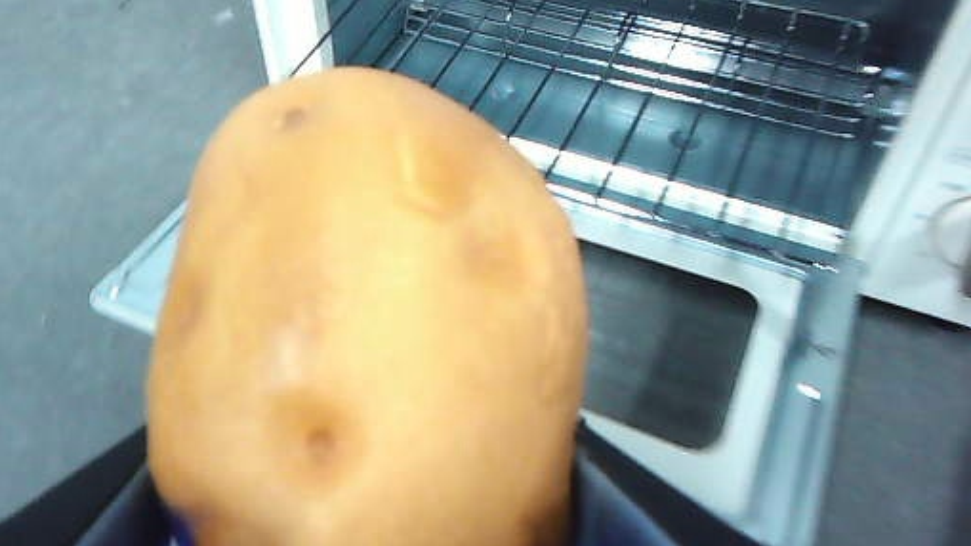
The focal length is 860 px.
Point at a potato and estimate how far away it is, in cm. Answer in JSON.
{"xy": [374, 380], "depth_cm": 8.9}
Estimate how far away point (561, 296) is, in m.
0.104
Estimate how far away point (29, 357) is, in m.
0.411
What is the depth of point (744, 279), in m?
0.369
